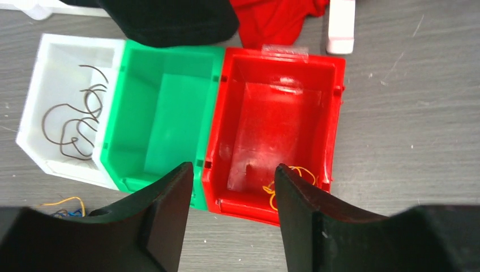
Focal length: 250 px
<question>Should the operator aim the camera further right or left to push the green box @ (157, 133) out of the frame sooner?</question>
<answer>right</answer>
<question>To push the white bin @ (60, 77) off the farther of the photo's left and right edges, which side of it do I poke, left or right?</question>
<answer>left</answer>
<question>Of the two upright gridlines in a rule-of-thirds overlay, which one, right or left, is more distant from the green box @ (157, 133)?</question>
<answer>right</answer>
